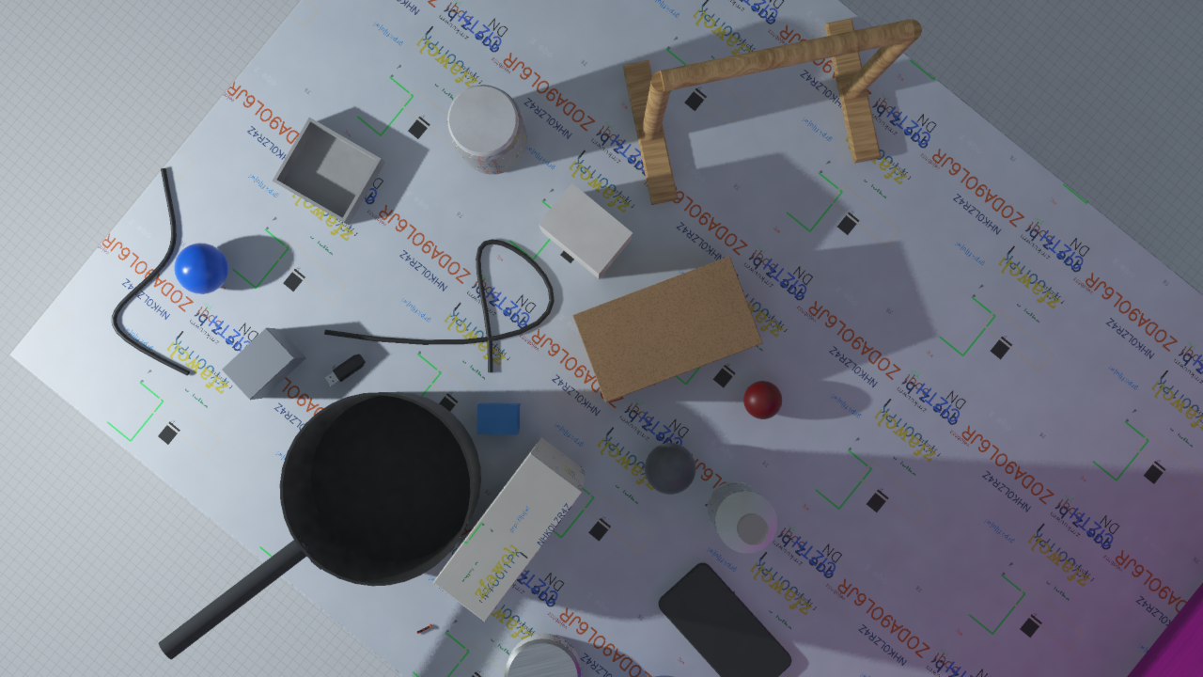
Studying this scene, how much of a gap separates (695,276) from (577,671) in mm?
450

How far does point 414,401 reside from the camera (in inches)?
49.56

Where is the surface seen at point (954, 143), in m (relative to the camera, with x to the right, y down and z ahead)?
(0.400, -0.221, 1.379)

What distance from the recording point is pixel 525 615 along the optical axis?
137.1cm

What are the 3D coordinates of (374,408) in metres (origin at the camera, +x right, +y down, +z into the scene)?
(-0.255, 0.079, 1.370)

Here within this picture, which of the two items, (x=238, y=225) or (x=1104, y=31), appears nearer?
(x=238, y=225)

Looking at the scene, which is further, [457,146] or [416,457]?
[416,457]

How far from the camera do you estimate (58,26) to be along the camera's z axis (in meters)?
2.119

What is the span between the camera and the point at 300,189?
1374mm

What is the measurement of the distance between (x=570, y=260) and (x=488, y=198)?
4.57 inches

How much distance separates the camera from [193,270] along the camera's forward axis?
4.327 ft

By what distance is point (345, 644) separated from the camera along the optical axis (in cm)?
210.5

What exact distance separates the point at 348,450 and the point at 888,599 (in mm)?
631

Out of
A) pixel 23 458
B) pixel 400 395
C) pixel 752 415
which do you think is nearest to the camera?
pixel 400 395

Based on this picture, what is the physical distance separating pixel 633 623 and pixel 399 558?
0.895 feet

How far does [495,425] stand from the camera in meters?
1.328

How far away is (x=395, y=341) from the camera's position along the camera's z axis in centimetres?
136.9

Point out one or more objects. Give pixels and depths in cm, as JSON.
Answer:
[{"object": "box", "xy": [512, 529], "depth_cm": 115.5}, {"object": "tray", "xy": [329, 171], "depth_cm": 137.4}]
